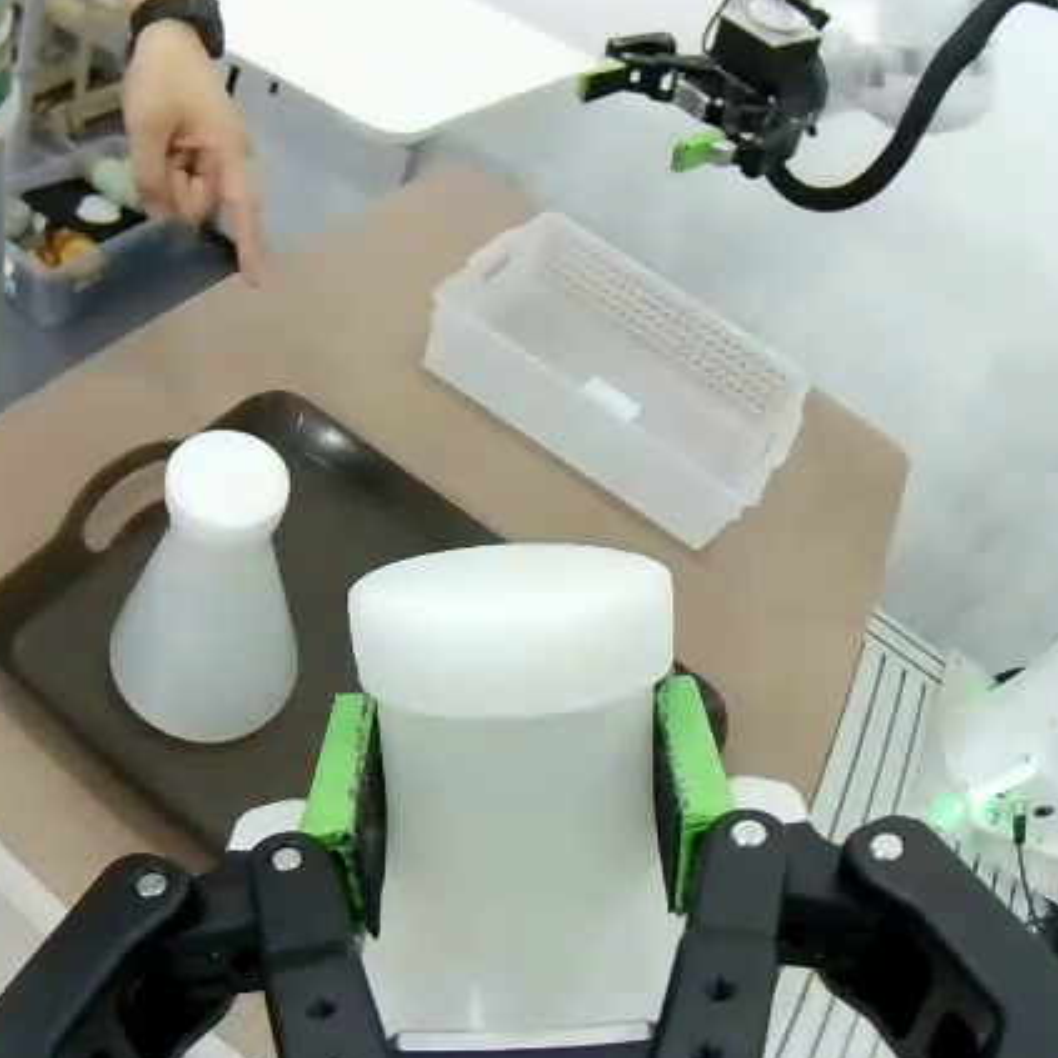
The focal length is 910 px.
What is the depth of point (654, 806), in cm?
13.0
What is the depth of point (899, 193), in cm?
143.1
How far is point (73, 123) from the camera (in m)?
2.434
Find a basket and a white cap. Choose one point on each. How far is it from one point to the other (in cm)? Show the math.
Basket: at (561, 333), depth ≈ 81.2 cm
White cap: at (226, 483), depth ≈ 36.6 cm
Offset in the image plane ≈ 22.4 cm
Depth offset = 81.2 − 36.6 = 44.6 cm
Total distance = √(offset in the image plane² + depth offset²) = √(22.4² + 44.6²) = 49.9 cm
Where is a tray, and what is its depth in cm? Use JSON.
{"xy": [361, 511], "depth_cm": 60.2}
